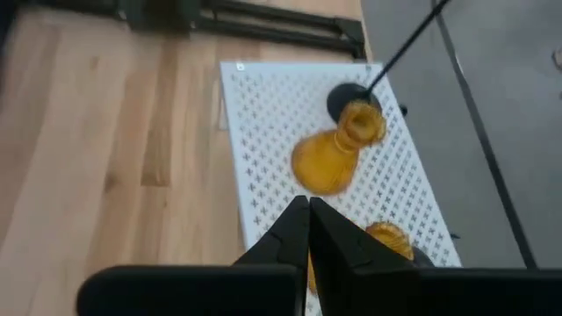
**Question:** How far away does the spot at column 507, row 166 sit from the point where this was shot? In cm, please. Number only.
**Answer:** 180.3

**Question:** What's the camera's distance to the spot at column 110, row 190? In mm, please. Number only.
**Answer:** 370

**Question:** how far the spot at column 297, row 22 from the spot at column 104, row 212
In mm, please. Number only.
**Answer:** 470

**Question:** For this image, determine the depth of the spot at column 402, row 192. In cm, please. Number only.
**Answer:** 31.4

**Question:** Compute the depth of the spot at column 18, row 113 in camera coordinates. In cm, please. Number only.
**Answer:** 37.9

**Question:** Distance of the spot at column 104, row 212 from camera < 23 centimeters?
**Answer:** nope

